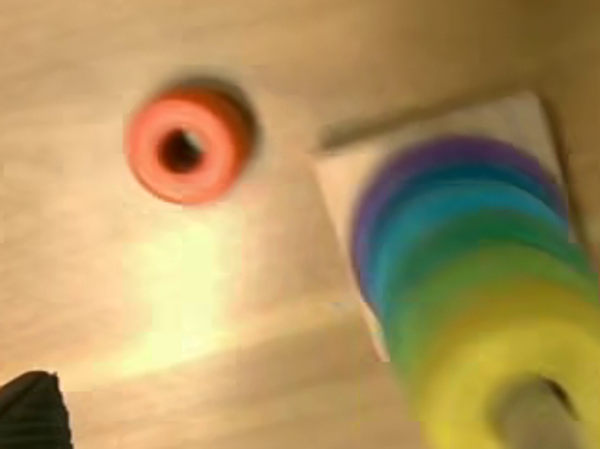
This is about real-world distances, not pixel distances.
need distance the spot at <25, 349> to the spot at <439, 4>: Best guess: 21.5 centimeters.
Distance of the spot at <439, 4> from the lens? Approximately 25.6 centimeters.
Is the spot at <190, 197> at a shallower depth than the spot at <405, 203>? no
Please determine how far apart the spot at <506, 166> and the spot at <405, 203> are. About 3.6 centimeters.
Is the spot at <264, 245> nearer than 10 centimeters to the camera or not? no
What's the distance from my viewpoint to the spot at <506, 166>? Maybe 22.6 centimeters.
